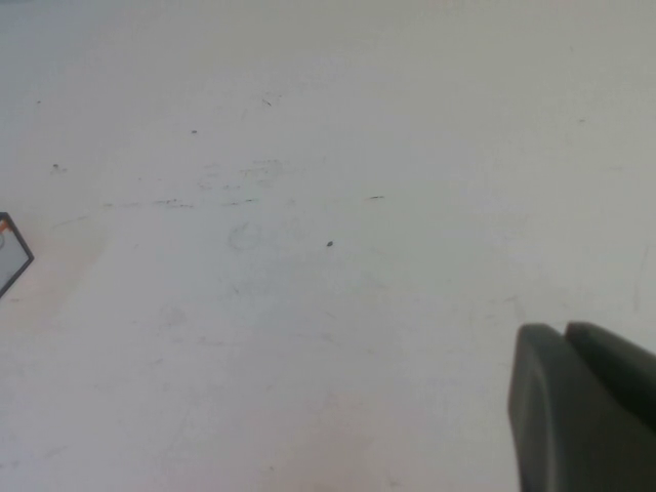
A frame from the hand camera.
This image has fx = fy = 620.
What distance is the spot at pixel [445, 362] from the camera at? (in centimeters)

Estimated at 27.8 cm.

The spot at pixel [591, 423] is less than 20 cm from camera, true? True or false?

True.

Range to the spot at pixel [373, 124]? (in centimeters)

41.0 cm.

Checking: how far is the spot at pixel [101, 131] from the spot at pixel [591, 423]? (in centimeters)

It comes to 43.7 cm.

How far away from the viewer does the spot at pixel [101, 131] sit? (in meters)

0.454 m from the camera.

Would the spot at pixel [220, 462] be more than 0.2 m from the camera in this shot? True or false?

True.

